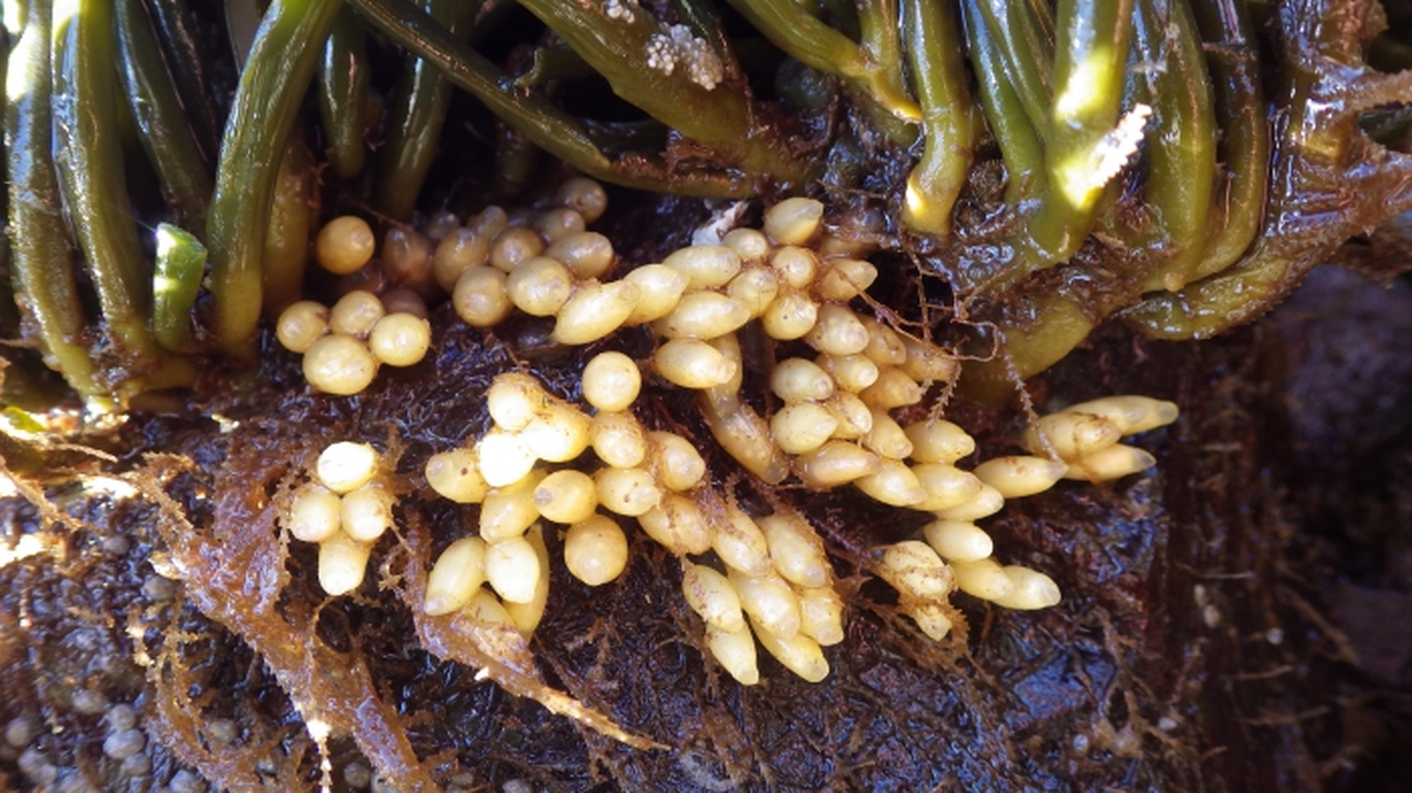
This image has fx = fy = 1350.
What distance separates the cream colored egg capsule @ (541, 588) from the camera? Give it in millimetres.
Around 110 millimetres.

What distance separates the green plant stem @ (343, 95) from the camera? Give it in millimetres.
Around 116 millimetres.

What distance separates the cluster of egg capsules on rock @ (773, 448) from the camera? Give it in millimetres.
Around 114 millimetres.

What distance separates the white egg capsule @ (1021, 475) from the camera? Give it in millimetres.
Around 121 millimetres.

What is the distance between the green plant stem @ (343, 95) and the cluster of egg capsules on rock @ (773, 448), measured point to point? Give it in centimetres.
About 4.8 centimetres.

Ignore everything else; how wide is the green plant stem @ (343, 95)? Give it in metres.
I'd estimate 0.004 metres.

